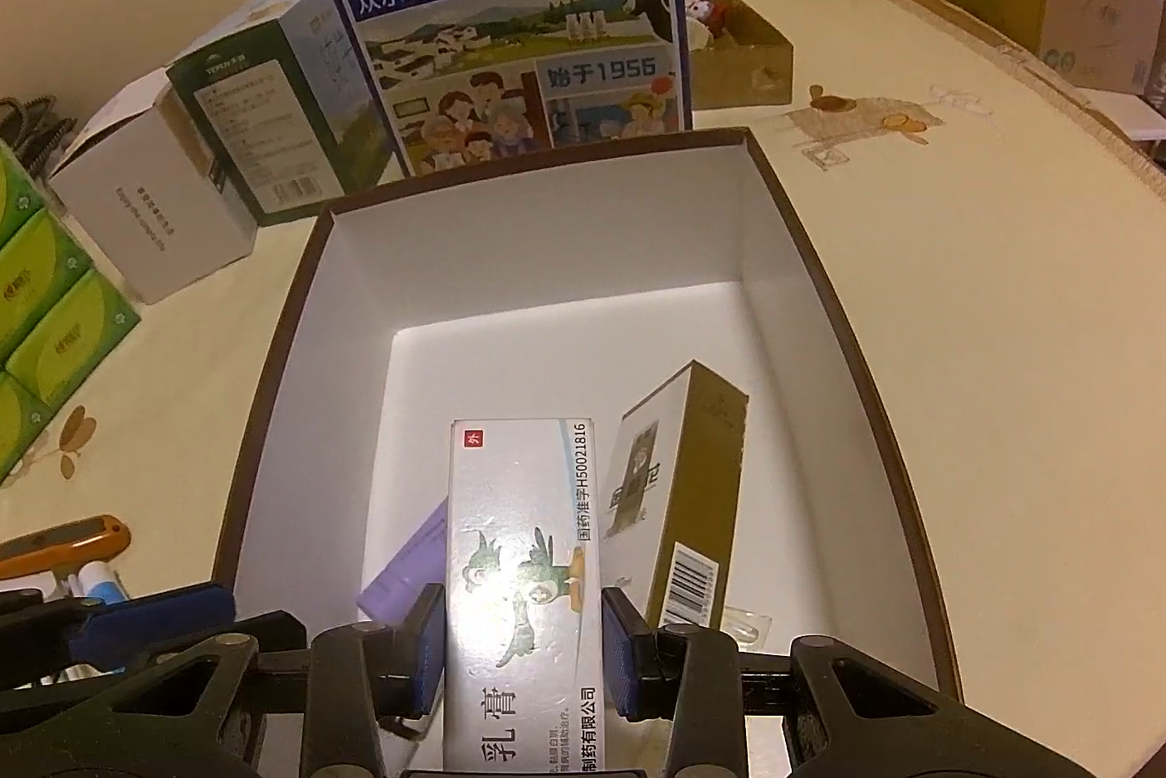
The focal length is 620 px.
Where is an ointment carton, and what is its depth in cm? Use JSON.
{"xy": [521, 543], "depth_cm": 14.5}
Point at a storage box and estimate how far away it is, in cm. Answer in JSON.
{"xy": [786, 245], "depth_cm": 26.5}
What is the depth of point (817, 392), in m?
0.260
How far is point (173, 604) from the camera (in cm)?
16.7
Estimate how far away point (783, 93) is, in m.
0.490
